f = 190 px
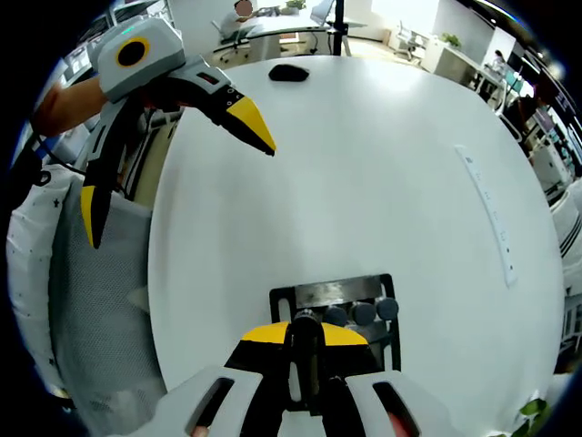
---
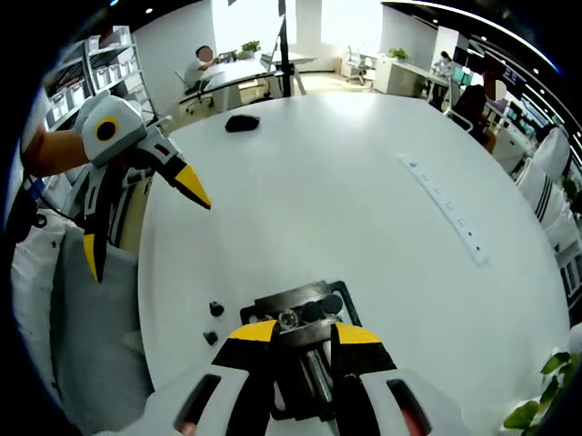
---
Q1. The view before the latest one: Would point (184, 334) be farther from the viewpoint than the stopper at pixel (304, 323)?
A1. Yes.

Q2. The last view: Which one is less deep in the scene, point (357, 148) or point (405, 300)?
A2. Point (405, 300), by the look of it.

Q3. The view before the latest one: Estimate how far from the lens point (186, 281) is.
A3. Point (186, 281) sits about 0.207 m away.

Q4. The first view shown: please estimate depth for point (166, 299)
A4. Close to 0.199 m.

